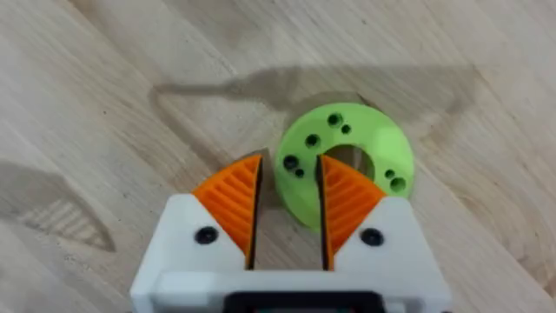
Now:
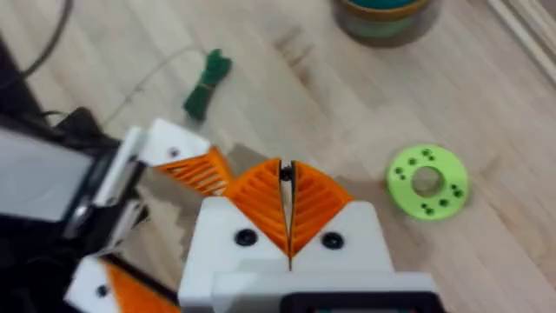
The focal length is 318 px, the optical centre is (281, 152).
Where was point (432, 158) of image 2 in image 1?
[347, 130]
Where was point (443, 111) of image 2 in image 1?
[358, 32]
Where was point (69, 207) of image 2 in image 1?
out of view
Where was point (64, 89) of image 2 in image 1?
out of view
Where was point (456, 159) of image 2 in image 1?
[389, 124]
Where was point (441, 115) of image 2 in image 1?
[355, 39]
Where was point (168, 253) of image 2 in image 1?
out of view
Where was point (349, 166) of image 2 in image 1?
[208, 163]
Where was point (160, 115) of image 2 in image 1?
out of view
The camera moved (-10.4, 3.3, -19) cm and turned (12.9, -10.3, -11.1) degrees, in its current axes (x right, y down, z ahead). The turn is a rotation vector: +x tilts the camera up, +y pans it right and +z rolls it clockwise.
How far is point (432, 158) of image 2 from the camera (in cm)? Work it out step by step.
Match in image 1: (347, 130)
Lens distortion: small
Corrected for the turn = (347, 130) rotated by (-12.9, 10.3, 11.1) degrees = (407, 223)
Disparity in y = 223 - 158 = 65 px
Pixels from centre = 223 - 152 = 71 px
Depth = (focal length × move down - pixels from centre × move ahead) / disparity = (318 × 3.3 - 71 × (-19)) / 65 = (1049.4 - (-1349)) / 65 = 2398.4 / 65 = 36.9 cm
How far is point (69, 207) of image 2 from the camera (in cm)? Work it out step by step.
Match in image 1: out of view, so can't triangulate
Depth by eye ≈ 25.3 cm
